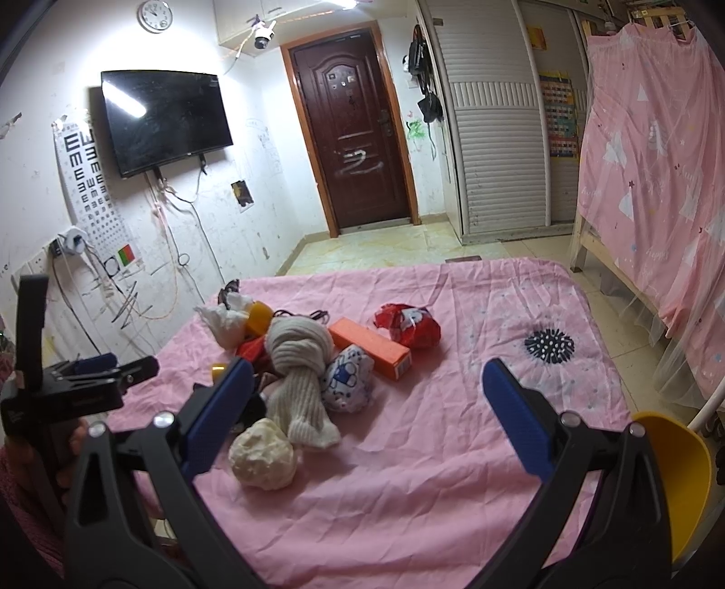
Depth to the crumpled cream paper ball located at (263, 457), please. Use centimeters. ~16 centimeters.
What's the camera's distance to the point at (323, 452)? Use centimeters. ~19 centimeters.
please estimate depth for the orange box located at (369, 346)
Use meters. ~0.25 meters.
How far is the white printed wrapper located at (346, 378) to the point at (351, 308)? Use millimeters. ~145 millimeters.
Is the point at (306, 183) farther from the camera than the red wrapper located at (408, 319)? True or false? True.
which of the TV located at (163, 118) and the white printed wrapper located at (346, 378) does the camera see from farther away The TV.
